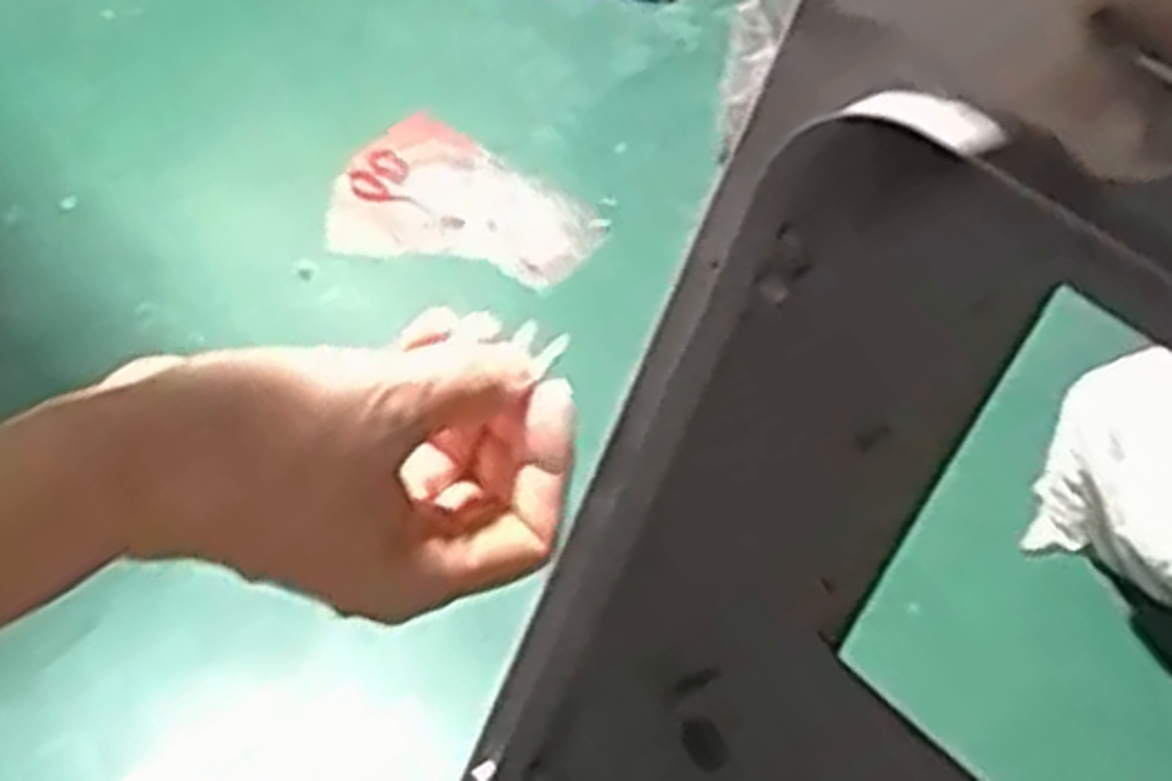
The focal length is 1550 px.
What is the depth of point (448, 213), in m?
1.656
